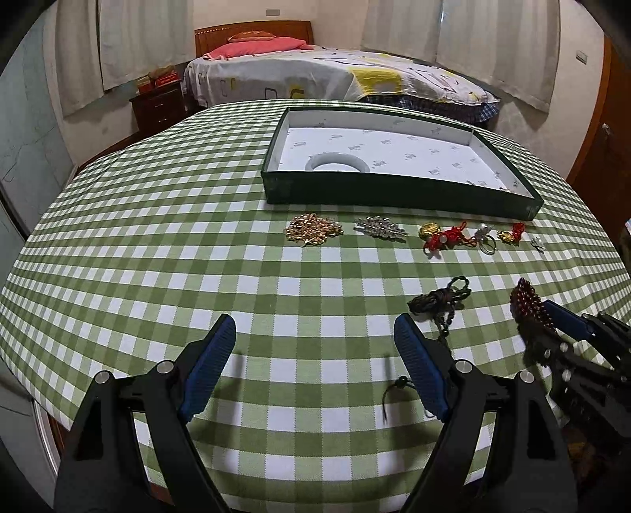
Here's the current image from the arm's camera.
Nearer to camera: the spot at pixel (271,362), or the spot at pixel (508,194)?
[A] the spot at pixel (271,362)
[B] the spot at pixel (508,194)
A

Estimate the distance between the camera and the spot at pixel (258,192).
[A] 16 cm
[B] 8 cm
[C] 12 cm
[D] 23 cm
D

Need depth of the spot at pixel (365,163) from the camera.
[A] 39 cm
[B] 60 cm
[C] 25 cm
C

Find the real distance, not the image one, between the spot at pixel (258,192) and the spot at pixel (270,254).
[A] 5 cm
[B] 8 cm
B

